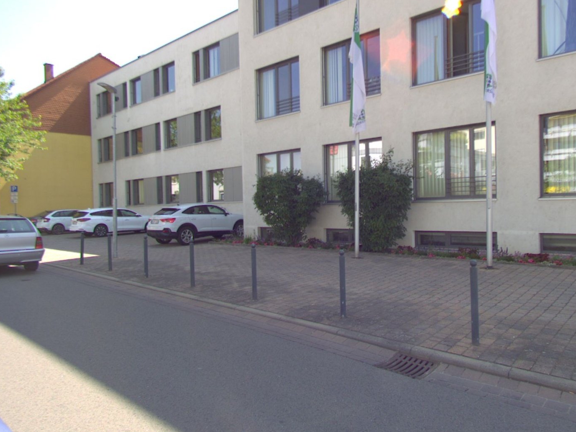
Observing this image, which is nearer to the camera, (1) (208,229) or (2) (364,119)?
(2) (364,119)

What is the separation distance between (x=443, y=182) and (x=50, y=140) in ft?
96.6

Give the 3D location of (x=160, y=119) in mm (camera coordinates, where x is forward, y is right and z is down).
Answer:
(26160, -7728, -5733)

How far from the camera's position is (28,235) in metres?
10.0

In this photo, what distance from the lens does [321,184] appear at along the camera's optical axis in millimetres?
13791

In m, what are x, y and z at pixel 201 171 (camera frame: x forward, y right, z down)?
(23.48, -4.72, -2.44)

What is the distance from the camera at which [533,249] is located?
972 centimetres

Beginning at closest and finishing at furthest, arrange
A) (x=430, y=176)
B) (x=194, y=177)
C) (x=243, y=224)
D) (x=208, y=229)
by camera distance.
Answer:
(x=430, y=176)
(x=208, y=229)
(x=243, y=224)
(x=194, y=177)

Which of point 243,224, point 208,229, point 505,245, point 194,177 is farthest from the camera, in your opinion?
point 194,177

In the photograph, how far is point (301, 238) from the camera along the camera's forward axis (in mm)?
14171

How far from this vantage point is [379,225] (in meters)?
11.1

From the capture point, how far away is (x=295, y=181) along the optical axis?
13.3 m

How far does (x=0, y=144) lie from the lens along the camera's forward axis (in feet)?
88.8

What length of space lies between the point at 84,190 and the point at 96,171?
1.74 meters

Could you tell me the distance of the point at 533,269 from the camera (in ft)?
26.7

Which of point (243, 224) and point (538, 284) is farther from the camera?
point (243, 224)

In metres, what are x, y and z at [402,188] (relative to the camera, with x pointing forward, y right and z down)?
(10.67, 2.99, -0.69)

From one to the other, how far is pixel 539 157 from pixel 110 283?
33.4 feet

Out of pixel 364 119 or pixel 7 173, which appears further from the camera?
pixel 7 173

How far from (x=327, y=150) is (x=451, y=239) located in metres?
5.19

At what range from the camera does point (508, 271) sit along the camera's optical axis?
7982mm

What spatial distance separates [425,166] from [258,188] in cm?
524

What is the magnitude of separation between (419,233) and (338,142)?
12.9 ft
